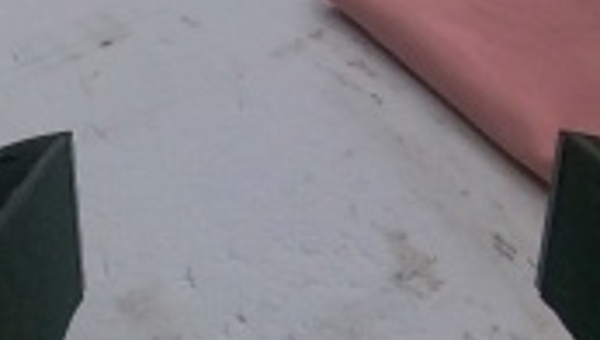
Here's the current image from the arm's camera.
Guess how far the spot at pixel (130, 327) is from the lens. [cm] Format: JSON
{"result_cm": 17.4}
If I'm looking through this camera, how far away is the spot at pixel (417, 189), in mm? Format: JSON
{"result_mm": 230}
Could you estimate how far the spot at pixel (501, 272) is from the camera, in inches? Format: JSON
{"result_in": 8.5}
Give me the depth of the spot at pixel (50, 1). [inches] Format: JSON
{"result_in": 9.9}
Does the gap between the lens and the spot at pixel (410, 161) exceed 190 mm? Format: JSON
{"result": true}
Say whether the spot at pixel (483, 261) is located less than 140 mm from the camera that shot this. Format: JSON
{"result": false}
